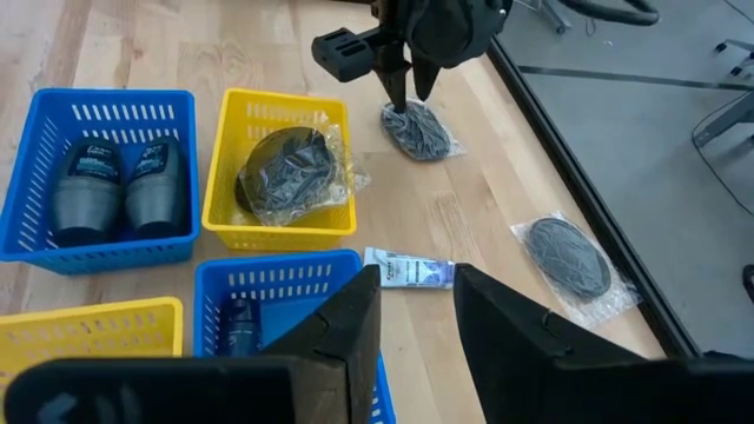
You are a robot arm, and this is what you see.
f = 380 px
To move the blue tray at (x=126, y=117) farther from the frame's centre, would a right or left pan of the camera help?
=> right
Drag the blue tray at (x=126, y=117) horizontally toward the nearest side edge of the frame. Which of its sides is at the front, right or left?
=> left
